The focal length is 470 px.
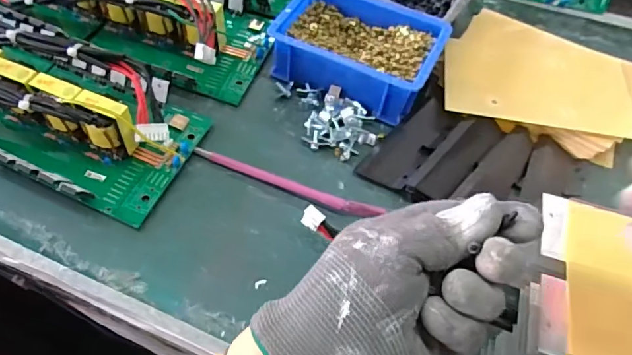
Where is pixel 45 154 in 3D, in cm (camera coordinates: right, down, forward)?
(-27.0, -2.4, 43.5)

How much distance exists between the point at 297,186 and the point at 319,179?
24 mm

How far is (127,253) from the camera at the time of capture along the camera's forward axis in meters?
0.346

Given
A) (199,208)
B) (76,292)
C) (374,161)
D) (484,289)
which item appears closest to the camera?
(484,289)

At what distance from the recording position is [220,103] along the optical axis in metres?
0.442

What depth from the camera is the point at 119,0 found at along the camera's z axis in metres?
0.431

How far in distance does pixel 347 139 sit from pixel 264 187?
8.7 cm

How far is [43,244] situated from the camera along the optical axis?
34.7cm

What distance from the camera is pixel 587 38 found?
1.780 feet

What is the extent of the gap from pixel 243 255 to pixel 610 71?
1.263 feet

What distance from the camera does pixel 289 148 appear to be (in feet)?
1.390

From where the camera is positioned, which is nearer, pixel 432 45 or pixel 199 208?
pixel 199 208

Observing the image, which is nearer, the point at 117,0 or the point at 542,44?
the point at 117,0

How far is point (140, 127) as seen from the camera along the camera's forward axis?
369 millimetres

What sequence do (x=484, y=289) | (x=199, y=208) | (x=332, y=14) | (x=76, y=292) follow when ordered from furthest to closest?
1. (x=332, y=14)
2. (x=199, y=208)
3. (x=76, y=292)
4. (x=484, y=289)

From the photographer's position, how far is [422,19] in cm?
45.6

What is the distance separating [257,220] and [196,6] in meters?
0.206

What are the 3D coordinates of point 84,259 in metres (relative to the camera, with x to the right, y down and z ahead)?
(-0.180, 0.064, 0.342)

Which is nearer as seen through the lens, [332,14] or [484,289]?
[484,289]

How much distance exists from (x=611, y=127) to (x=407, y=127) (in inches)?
6.77

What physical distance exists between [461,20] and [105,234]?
0.429 meters

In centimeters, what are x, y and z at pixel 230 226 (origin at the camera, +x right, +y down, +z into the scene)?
(-7.1, 4.0, 37.5)

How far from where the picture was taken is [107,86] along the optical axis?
1.441ft
